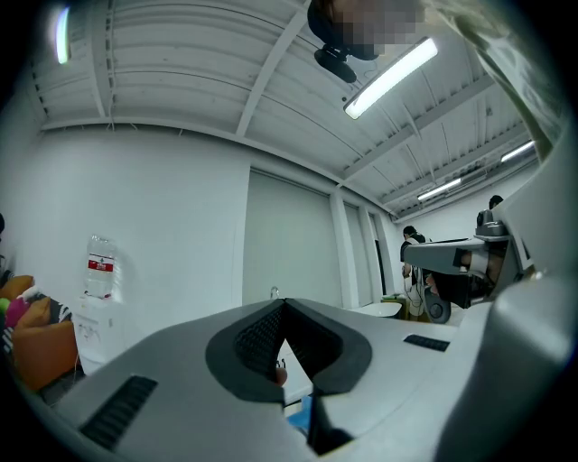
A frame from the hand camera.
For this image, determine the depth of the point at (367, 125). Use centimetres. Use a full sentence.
The range from the camera to the point at (367, 125) is 134.7 cm.
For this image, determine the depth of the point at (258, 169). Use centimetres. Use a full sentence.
The range from the camera to the point at (258, 169) is 170.5 cm.
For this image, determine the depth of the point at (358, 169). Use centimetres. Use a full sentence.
The range from the camera to the point at (358, 169) is 193.2 cm.
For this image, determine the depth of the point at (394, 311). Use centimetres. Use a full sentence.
The range from the camera to the point at (394, 311) is 120.4 cm.
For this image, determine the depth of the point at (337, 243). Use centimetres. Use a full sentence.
The range from the camera to the point at (337, 243) is 212.7 cm.
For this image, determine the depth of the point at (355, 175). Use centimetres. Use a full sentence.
The range from the camera to the point at (355, 175) is 203.3 cm.
